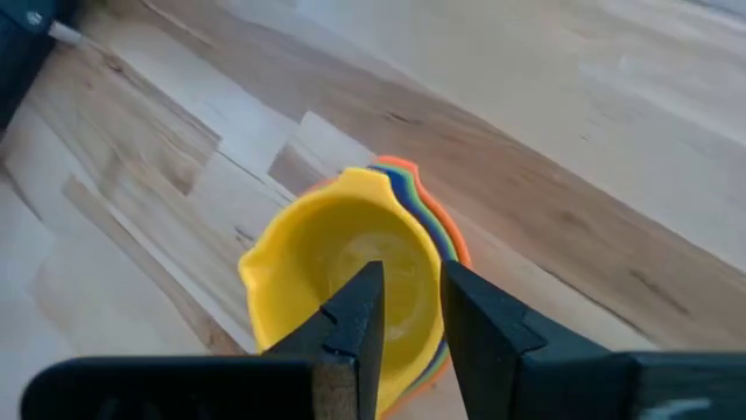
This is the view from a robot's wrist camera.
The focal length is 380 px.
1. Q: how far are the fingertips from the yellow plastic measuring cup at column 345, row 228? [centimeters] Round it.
About 5 cm straight-line.
